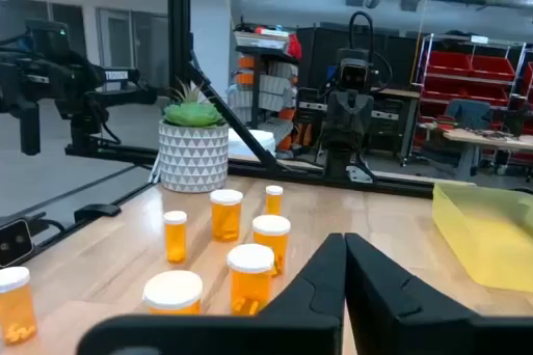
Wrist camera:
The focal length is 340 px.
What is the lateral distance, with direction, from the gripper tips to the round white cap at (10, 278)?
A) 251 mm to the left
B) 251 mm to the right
A) 251 mm to the left
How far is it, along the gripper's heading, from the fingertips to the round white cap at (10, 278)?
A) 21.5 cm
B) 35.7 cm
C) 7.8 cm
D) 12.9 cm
D) 12.9 cm
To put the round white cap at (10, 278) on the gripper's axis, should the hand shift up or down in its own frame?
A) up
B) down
B) down
